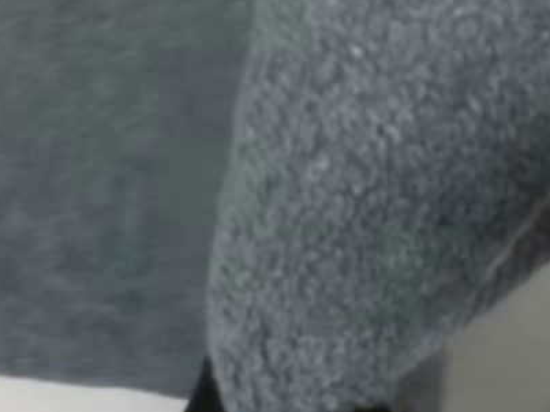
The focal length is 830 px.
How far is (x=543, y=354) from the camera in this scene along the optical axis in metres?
0.257

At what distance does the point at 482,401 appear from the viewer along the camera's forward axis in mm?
260

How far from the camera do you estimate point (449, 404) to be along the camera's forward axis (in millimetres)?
258

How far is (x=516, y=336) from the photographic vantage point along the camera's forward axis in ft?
0.834

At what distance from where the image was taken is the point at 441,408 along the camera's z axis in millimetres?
258

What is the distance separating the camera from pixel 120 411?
24.0 centimetres

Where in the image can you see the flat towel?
[15,122]
